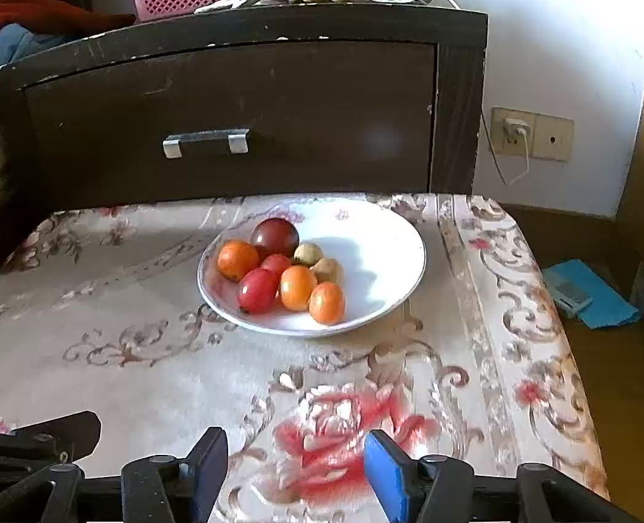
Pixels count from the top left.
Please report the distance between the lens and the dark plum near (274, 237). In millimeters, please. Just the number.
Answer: 380
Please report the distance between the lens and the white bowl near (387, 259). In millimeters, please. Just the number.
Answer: 383
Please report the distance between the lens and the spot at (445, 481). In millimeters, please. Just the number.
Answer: 82
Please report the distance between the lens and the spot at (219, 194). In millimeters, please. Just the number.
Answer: 489
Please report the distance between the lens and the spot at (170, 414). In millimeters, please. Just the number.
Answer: 284
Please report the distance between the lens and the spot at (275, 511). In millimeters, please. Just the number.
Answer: 224
